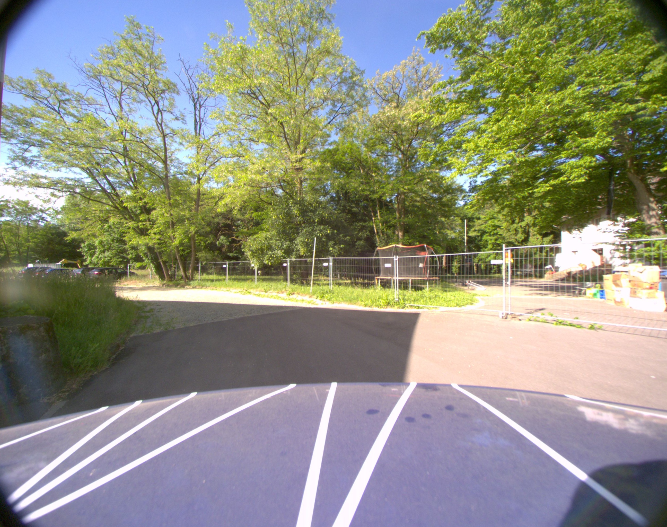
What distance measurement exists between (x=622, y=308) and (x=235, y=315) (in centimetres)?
1426

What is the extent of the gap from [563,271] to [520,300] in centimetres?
2372

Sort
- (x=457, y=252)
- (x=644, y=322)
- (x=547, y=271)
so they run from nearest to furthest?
1. (x=644, y=322)
2. (x=547, y=271)
3. (x=457, y=252)

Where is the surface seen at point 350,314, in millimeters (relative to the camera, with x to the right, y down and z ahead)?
(574, 1723, 8425)

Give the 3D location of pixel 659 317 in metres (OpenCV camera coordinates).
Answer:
(10.72, 1.68, 7.74)

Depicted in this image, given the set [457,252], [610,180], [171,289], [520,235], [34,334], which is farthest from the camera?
[457,252]

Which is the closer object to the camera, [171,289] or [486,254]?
[171,289]

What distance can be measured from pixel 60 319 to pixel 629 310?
1714cm

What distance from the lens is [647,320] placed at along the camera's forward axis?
7057 millimetres

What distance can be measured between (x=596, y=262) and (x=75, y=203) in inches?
2035

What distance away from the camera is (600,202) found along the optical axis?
464 inches

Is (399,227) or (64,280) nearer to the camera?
(64,280)

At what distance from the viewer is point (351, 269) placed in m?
15.3

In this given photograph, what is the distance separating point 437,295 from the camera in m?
12.1

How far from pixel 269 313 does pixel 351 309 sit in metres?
3.14

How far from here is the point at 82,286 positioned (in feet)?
24.1

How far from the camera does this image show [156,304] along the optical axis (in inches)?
425

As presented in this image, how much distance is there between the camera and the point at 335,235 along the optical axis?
50.4 feet

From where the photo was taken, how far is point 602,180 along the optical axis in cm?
1071

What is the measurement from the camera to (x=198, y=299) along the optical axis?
11972 mm

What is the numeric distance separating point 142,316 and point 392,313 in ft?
29.0

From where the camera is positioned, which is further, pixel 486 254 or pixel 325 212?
pixel 486 254

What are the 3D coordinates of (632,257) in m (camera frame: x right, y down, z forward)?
(12.49, -0.36, 9.81)
